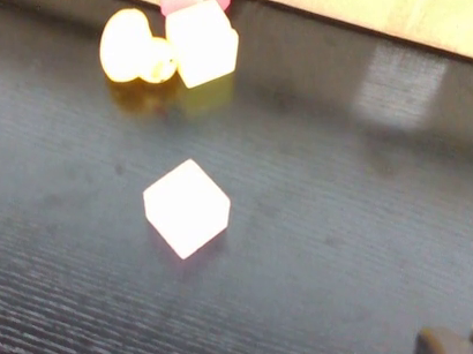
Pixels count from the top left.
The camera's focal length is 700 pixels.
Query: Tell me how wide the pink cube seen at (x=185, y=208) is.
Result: Approximately 0.05 meters
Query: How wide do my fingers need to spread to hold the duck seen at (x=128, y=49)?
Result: Approximately 0.05 meters
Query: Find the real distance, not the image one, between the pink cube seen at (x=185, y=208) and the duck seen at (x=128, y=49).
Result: Approximately 0.12 meters
